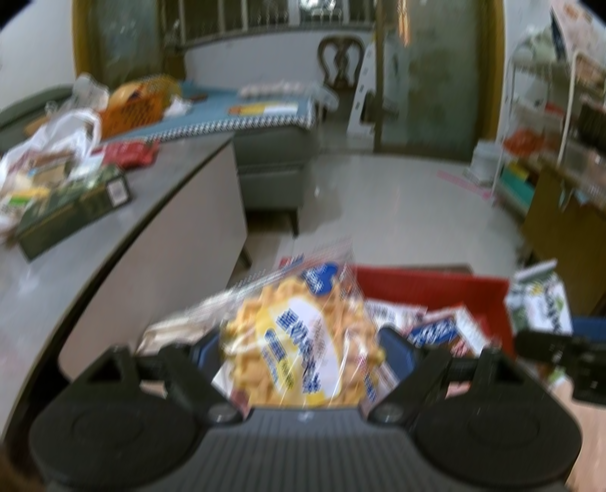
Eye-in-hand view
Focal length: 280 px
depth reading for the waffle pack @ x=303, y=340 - 12 cm
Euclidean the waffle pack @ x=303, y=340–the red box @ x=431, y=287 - 24 cm
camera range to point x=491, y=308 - 31 cm
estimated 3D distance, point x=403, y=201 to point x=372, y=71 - 117 cm
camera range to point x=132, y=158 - 45 cm
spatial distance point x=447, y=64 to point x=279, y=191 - 148 cm
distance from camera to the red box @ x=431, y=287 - 31 cm
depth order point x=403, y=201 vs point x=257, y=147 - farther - Point x=403, y=201
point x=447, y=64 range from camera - 127 cm
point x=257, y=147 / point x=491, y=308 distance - 67 cm
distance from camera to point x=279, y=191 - 82 cm
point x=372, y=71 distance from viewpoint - 161 cm
